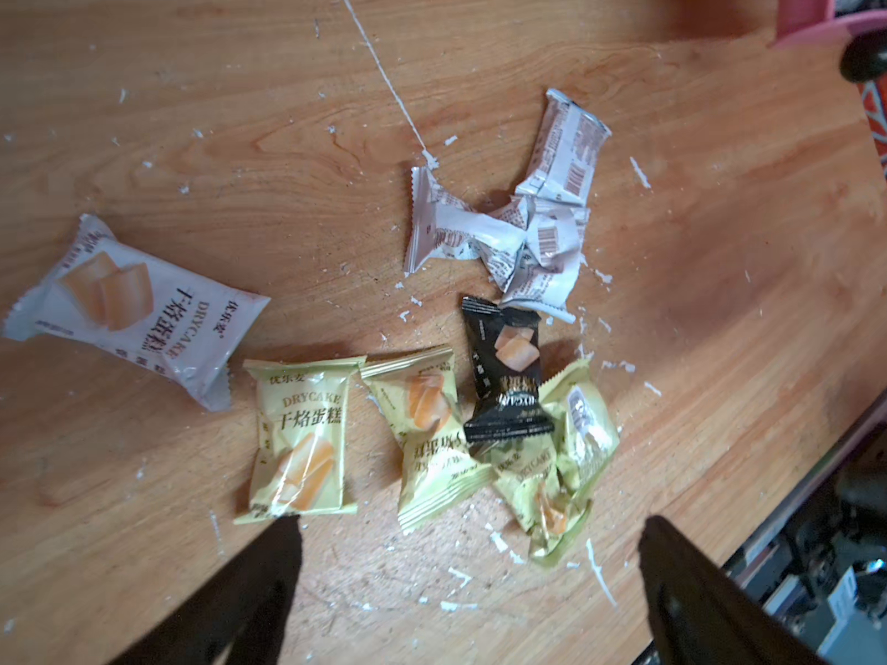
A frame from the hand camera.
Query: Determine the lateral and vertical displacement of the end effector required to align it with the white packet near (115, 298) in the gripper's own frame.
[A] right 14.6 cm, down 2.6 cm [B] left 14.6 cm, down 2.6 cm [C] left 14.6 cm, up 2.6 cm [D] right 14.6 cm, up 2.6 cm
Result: C
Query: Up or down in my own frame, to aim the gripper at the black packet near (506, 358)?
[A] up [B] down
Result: B
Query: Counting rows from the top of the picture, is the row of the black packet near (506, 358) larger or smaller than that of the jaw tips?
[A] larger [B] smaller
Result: B
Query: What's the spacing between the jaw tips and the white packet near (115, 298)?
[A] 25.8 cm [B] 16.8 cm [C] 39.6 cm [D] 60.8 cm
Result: B
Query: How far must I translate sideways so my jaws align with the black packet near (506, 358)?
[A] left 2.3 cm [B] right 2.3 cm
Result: B
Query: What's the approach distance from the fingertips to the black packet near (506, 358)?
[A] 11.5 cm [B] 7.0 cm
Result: A
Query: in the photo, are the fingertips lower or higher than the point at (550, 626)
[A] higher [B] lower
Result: A
